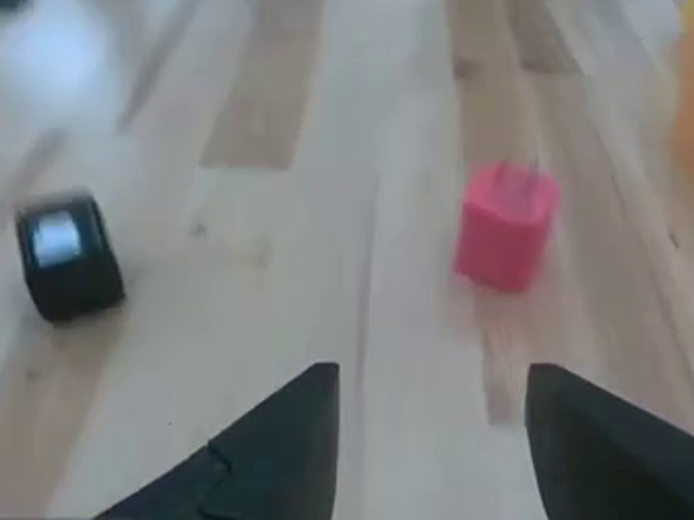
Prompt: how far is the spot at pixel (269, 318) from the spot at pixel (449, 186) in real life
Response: Around 11.9 centimeters

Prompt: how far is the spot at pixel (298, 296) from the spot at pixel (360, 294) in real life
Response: Around 2.5 centimeters

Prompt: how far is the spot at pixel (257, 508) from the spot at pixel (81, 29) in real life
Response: Around 46.6 centimeters

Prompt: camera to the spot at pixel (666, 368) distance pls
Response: Around 24.8 centimeters

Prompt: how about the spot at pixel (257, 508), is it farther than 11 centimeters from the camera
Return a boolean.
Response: False

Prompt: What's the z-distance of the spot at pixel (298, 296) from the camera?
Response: Around 27.6 centimeters

